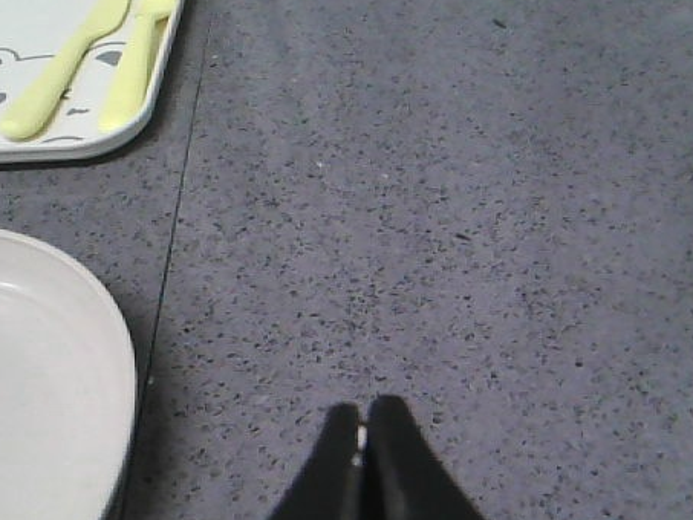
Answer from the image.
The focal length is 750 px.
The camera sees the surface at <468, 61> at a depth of 40.9 centimetres.
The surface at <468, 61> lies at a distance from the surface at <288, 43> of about 10.4 centimetres.
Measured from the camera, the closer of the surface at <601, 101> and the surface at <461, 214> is the surface at <461, 214>.
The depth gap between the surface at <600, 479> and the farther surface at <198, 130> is 14.2 centimetres.
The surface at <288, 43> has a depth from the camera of 43.3 centimetres.
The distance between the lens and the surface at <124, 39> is 43.9 centimetres.
